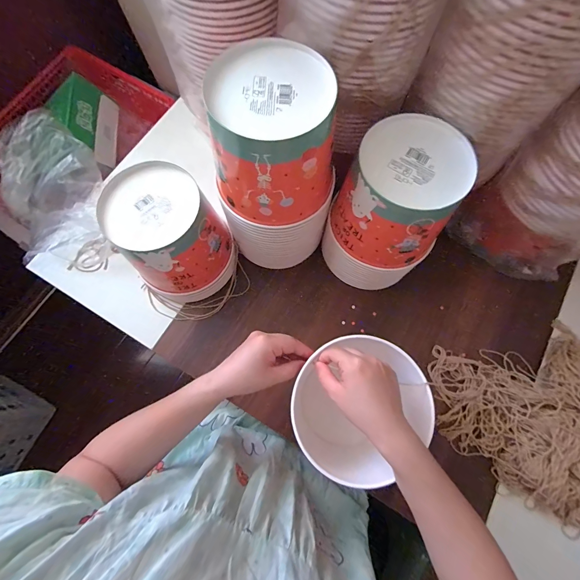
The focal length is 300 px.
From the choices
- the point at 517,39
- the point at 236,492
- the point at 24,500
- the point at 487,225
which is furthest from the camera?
the point at 487,225

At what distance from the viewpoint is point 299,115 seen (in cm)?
29.4

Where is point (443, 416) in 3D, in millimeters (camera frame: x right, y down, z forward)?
(239, 196, 471)

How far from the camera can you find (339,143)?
1.326 ft

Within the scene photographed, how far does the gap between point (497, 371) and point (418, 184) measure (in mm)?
333

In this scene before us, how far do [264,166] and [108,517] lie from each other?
33.1 centimetres

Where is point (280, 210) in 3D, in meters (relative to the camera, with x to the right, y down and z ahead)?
(-0.011, -0.096, 0.367)

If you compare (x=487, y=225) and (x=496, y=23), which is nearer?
(x=496, y=23)

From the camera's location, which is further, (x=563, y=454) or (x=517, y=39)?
(x=563, y=454)

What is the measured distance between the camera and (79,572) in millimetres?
198

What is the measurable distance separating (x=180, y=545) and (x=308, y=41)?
0.478 meters

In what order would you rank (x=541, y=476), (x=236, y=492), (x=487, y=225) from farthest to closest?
(x=487, y=225)
(x=541, y=476)
(x=236, y=492)

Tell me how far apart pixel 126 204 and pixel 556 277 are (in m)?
0.696

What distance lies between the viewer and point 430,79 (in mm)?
338

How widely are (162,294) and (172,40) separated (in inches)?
14.32

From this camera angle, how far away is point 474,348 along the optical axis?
50.0 centimetres

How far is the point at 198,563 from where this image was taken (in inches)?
9.33

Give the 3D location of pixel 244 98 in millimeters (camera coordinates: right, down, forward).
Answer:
(-46, -192, 303)

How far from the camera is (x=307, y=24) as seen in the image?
30.4 cm

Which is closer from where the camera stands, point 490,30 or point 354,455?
point 490,30

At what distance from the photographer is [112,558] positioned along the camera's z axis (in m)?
0.212

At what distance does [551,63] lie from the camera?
0.266 m

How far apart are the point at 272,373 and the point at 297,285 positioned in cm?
21.4
